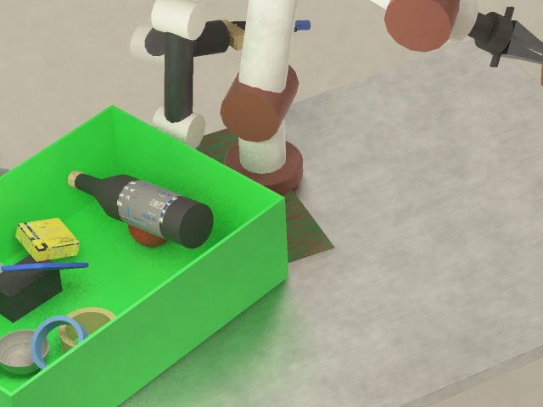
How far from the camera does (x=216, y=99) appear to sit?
554.6cm

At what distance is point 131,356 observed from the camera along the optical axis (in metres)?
3.36

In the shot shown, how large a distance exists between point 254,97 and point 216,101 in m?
1.90

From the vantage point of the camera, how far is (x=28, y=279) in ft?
11.61

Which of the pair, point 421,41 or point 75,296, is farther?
point 75,296

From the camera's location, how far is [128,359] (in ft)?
11.01

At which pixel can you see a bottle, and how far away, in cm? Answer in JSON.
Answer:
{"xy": [148, 208], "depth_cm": 349.3}

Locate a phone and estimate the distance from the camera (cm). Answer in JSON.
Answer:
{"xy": [44, 266], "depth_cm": 339.5}

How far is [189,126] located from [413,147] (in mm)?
438

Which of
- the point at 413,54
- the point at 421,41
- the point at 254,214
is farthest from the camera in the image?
the point at 413,54

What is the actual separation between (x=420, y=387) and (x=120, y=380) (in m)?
0.47

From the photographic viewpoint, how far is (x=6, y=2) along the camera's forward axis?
5.93 meters

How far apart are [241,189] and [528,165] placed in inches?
22.20

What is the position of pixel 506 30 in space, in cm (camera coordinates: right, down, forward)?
(36.9, -27.1, 339.2)

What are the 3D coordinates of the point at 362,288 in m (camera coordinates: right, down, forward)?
(0.151, 0.141, 3.580)

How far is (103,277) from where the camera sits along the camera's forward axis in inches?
142.55

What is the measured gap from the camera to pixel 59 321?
3409mm

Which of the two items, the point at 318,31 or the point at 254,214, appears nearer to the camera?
the point at 254,214

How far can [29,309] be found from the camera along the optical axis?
355.6 cm
